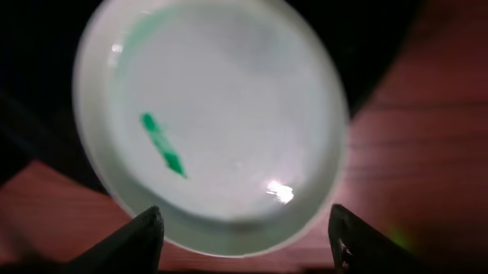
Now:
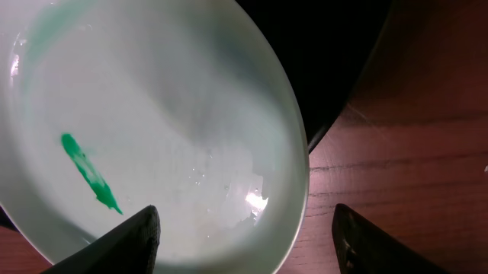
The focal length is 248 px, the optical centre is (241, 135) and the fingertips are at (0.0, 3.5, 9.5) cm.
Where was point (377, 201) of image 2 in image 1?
[400, 174]
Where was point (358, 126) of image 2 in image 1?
[387, 110]
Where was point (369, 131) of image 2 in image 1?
[394, 114]
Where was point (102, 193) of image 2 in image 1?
[172, 161]
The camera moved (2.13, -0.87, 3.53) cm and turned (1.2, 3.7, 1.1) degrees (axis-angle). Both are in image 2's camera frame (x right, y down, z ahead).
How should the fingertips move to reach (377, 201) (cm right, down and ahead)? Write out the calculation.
Match in image 1: (400, 174)
Lens distortion: small
With the camera's turn undone = (400, 174) rotated by (-1.2, -3.7, -1.1) degrees = (379, 175)
Parallax in y = 175 - 201 = -26 px
Pixels from centre = 175 - 135 = 40 px
Depth = (focal length * move down - pixels from centre * move ahead) / parallax = (248 * (-0.87) - 40 * 3.53) / (-26) = (-215.76 - 141.2) / (-26) = -356.96 / (-26) = 13.7 cm
Right of the camera = (x - centre x) * depth / focal length = (377 - 241) * 13.7 / 248 = 7.5 cm
Down from the camera = (y - centre y) * depth / focal length = (201 - 135) * 13.7 / 248 = 3.6 cm
From the fingertips = (right, down, depth) - fingertips = (7.5, 3.6, 13.7) - (0.0, 3.5, 9.5) = (7.5, 0.1, 4.2) cm
Is that point where the fingertips would close? no
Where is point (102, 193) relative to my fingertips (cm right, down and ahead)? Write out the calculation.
Match in image 1: (172, 161)
Lens distortion: small
With the camera's turn undone = (172, 161) rotated by (-1.2, -3.7, -1.1) degrees = (155, 168)
Parallax in x = 155 - 102 = 53 px
Pixels from centre = 155 - 241 = -86 px
Depth = (focal length * move right - pixels from centre * move ahead) / parallax = (248 * 2.13 - (-86) * 3.53) / 53 = (528.24 - (-303.58)) / 53 = 831.82 / 53 = 15.7 cm
Right of the camera = (x - centre x) * depth / focal length = (102 - 241) * 15.7 / 248 = -8.8 cm
Down from the camera = (y - centre y) * depth / focal length = (193 - 135) * 15.7 / 248 = 3.7 cm
From the fingertips = (right, down, depth) - fingertips = (-8.8, 3.7, 15.7) - (0.0, 3.5, 9.5) = (-8.8, 0.2, 6.2) cm
Is that point where the fingertips would close? no
